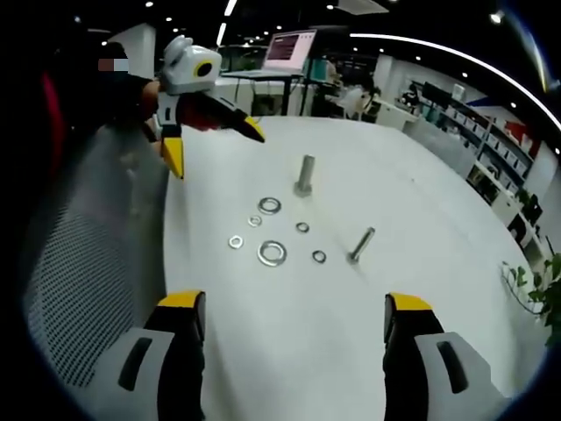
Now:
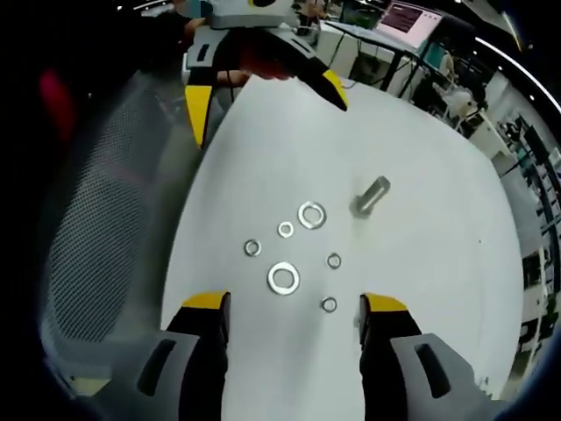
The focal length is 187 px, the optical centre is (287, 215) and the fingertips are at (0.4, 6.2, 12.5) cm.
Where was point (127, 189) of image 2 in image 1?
[107, 224]
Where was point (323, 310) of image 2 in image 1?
[316, 263]
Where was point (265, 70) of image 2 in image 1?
[202, 124]
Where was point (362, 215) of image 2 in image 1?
[306, 192]
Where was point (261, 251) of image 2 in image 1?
[243, 241]
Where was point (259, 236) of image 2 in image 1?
[236, 232]
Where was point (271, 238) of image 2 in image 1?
[246, 230]
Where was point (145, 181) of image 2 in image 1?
[121, 217]
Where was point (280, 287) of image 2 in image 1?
[271, 260]
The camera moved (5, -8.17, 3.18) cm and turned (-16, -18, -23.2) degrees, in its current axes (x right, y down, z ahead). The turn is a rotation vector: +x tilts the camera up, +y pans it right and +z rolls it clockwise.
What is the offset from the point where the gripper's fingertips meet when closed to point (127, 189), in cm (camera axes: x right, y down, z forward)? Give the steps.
Match in image 1: (107, 224)
Lens distortion: large, but it mostly cancels out here
Without the rotation = (107, 224) rotated by (16, 18, 23.2) degrees = (206, 124)
Disparity in x = 206 − 127 = 79 px
Pixels from centre = 206 − 287 = -81 px
Depth = (focal length × move right − pixels from centre × move ahead) / disparity = (187 × 5 − (-81) × 3.18) / 79 = (935 − (-257.58)) / 79 = 1192.58 / 79 = 15.1 cm
Right of the camera ≈ -18.0 cm
Down from the camera ≈ -2.9 cm
From the fingertips = (right, down, depth) − fingertips = (-18.0, -2.9, 15.1) − (0.4, 6.2, 12.5) = (-18.4, -9.1, 2.6) cm
Between the fingers? no
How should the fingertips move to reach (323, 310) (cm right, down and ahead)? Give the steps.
Match in image 1: (316, 263)
Lens distortion: too large to triangulate
Depth by eye ≈ 18.3 cm
Right of the camera ≈ 4.0 cm
Down from the camera ≈ 10.5 cm
From the fingertips = (right, down, depth) − fingertips = (4.0, 10.5, 18.3) − (0.4, 6.2, 12.5) = (3.6, 4.3, 5.8) cm
Between the fingers? no
